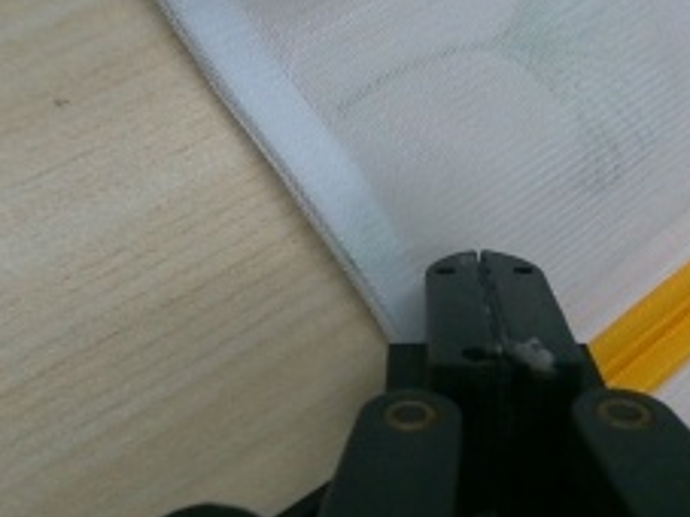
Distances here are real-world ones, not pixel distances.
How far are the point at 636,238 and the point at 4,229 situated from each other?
0.352ft

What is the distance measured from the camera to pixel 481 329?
0.253 ft

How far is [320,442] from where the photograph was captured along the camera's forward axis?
0.351 feet

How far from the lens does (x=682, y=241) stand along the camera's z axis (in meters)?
0.123

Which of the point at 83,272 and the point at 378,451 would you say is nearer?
the point at 378,451

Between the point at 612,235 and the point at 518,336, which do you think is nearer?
the point at 518,336

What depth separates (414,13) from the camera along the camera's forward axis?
11.4 cm

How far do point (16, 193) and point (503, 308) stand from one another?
0.240 ft

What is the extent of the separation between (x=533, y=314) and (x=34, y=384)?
7.2 cm

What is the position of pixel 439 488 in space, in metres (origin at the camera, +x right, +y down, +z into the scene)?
(0.008, 0.020, 0.056)

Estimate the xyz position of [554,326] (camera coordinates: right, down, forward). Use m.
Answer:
(0.025, 0.008, 0.078)

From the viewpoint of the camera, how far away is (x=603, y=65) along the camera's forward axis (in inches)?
4.83

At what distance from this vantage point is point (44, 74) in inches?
4.18

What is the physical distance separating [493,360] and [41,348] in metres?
0.068

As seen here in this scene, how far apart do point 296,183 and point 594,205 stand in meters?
0.056

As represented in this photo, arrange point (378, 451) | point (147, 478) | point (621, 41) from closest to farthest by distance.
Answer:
point (378, 451), point (147, 478), point (621, 41)

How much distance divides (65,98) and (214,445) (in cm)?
5.8

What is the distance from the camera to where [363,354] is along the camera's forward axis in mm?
111

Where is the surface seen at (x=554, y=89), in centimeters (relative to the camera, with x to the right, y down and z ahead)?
(3.9, -3.2, 12.0)

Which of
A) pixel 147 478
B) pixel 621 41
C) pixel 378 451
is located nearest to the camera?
pixel 378 451

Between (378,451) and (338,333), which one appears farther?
(338,333)

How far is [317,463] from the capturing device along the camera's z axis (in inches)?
4.22

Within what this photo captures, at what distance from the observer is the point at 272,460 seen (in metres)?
0.106
